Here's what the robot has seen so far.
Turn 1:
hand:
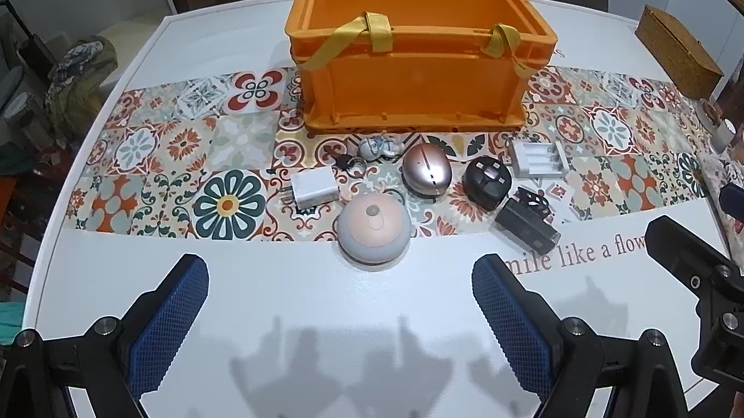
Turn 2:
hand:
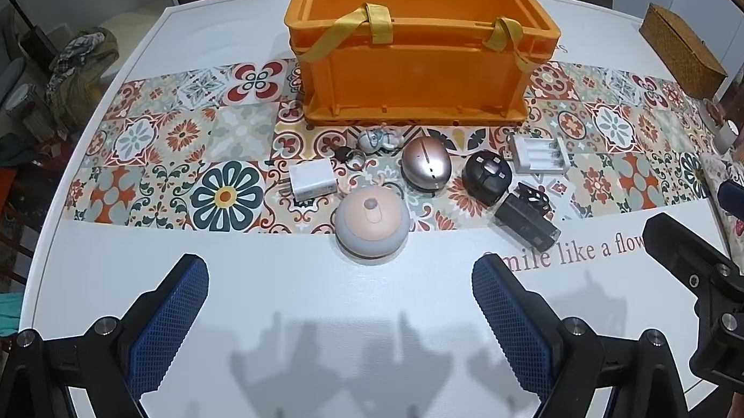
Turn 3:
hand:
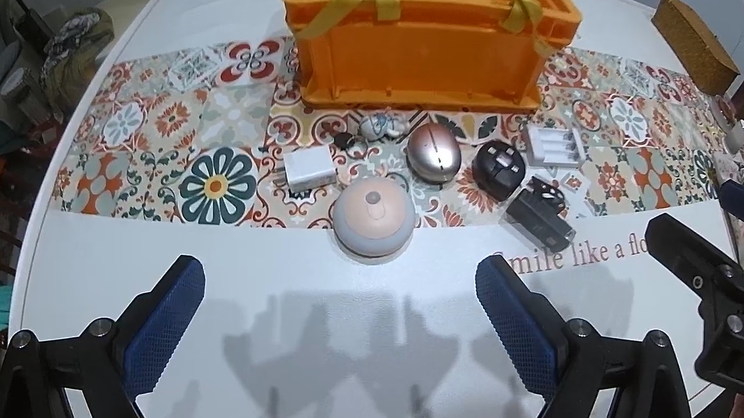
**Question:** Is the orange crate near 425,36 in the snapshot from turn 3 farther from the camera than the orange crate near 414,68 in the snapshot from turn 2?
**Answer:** nope

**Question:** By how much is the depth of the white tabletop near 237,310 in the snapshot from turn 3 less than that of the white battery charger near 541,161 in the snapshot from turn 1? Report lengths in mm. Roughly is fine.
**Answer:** 91 mm

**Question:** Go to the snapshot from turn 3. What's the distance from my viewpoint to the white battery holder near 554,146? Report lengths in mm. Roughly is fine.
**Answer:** 324 mm

